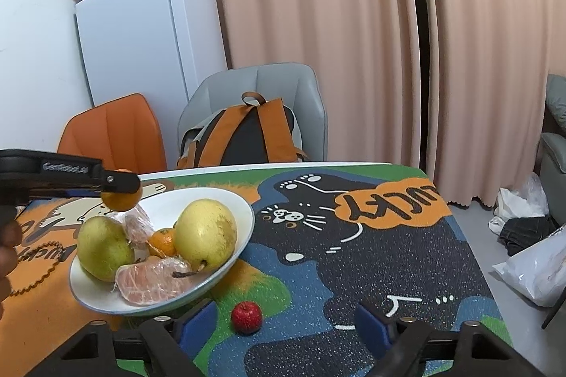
the red fruit measured width (millimeters): 25
camera depth of the mandarin (millimeters): 232
camera depth of the red fruit (millimeters): 216
